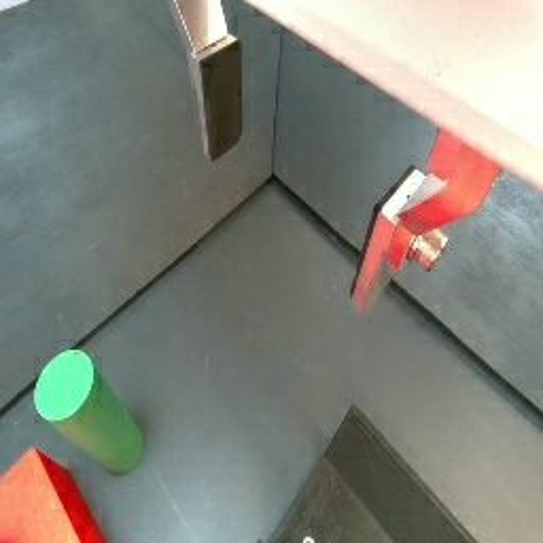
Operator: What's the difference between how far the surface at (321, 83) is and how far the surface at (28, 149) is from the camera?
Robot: I'd say 10.9 cm.
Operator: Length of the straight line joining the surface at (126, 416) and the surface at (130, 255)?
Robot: That's roughly 12.9 cm.
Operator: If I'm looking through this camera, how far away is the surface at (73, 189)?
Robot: Estimated at 28.3 cm.
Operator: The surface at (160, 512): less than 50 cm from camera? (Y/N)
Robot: Y
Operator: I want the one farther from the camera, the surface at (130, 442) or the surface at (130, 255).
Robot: That's the surface at (130, 255).
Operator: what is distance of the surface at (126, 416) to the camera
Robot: I'd estimate 23.8 cm.
